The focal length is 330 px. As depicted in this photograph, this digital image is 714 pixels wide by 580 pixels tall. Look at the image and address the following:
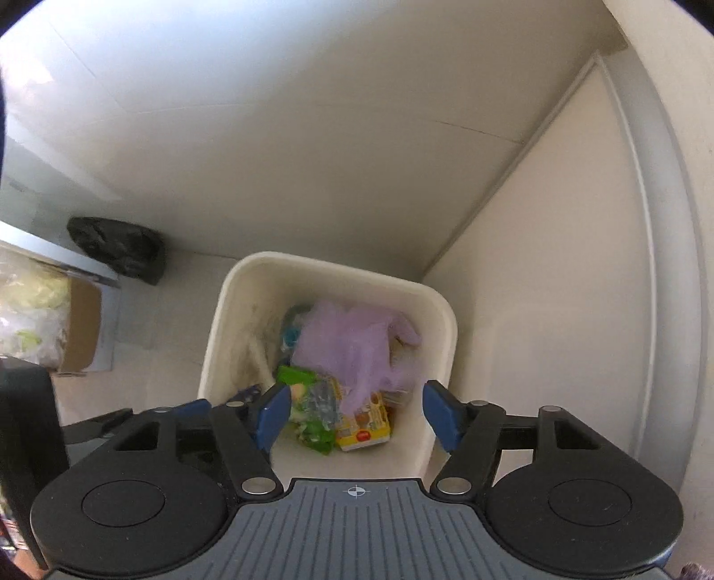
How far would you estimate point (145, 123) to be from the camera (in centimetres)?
25.5

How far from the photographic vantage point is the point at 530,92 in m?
0.162

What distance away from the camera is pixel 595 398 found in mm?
125

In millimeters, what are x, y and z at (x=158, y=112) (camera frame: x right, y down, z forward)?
(-199, -196, 238)

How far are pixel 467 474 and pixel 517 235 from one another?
223 millimetres

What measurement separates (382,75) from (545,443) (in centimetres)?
22.7

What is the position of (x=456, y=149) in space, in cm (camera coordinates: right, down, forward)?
(7.9, -13.7, 24.8)

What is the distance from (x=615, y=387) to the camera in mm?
112

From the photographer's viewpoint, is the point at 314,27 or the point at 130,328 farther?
the point at 130,328

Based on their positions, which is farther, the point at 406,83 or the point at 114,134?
the point at 114,134

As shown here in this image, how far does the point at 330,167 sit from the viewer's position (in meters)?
0.318

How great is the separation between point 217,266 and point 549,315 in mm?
793

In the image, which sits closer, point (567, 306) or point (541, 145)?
point (567, 306)

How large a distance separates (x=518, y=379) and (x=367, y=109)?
0.227 m

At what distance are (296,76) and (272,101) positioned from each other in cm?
3.9

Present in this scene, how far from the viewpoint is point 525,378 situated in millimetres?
198

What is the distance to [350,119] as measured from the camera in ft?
0.785

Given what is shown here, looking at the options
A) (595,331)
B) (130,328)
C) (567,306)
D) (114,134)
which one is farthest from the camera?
(130,328)

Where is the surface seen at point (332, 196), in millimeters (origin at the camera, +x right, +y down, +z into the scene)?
(-34, -138, 380)

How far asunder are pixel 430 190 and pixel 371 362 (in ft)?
0.625

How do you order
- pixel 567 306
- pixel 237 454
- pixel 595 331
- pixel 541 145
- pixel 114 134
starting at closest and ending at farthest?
pixel 237 454 → pixel 595 331 → pixel 567 306 → pixel 541 145 → pixel 114 134

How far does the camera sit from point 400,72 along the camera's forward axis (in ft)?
0.584

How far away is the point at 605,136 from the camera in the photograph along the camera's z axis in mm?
125
